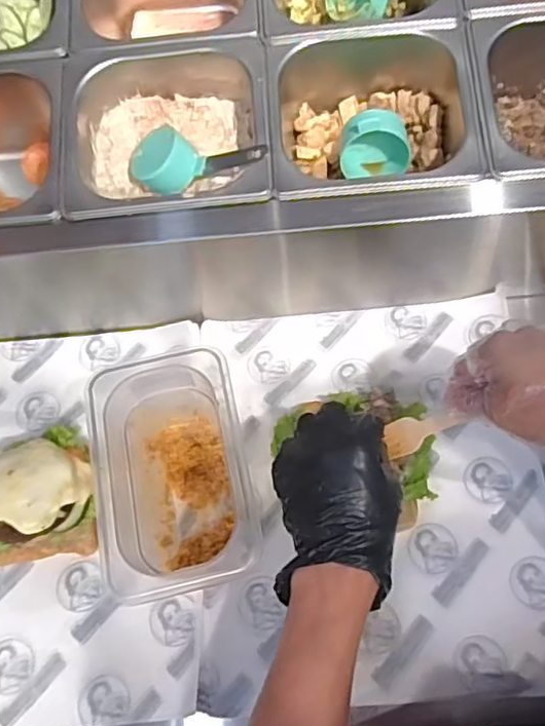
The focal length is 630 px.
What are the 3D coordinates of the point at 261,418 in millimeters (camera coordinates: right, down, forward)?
(-9, 54, 606)

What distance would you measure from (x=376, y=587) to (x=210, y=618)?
19.2cm

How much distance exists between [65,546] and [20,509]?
0.056 meters

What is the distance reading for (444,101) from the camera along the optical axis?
58.3 cm

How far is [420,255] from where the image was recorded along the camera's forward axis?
2.126 feet

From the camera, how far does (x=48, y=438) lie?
59.3cm

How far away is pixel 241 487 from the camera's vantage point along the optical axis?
0.435m

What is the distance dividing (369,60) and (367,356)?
280 mm

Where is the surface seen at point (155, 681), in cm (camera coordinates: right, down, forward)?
(-9.4, 25.9, 51.5)

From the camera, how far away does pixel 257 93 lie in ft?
1.818

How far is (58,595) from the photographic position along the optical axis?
0.556 metres

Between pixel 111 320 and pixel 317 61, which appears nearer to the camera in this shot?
pixel 317 61

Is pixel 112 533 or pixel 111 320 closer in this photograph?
pixel 112 533

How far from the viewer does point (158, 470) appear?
0.549m

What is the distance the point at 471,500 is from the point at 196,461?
246mm

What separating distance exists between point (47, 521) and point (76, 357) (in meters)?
0.176

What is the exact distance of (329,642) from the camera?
37.9 cm

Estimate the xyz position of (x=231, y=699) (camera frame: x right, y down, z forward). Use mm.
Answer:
(-31, 265, 494)

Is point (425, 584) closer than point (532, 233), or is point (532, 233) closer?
point (425, 584)

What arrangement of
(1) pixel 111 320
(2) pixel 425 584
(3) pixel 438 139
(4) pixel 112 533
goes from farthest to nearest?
(1) pixel 111 320, (3) pixel 438 139, (2) pixel 425 584, (4) pixel 112 533

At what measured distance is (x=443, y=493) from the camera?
0.555 m

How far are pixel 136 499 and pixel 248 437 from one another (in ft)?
0.474

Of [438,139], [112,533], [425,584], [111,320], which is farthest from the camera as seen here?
[111,320]
